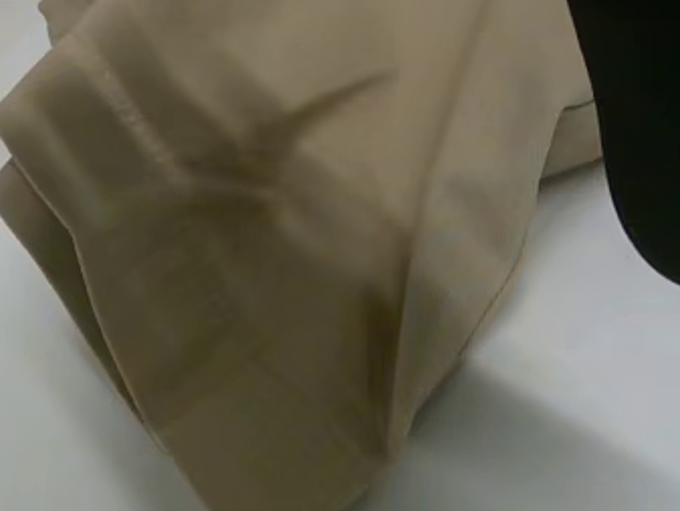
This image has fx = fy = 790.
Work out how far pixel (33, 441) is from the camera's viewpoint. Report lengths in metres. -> The camera is 0.247 metres from pixel (33, 441).
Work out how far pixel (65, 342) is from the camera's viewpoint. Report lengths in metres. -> The camera is 0.275 metres from pixel (65, 342).
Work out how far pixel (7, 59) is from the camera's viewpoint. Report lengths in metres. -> The camera is 0.461 metres from pixel (7, 59).
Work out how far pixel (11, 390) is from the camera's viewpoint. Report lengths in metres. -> The camera is 0.266 metres from pixel (11, 390).
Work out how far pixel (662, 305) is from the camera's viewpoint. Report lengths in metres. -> The camera is 0.221 metres from pixel (662, 305).
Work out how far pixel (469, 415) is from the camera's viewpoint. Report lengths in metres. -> The camera is 0.214 metres from pixel (469, 415).
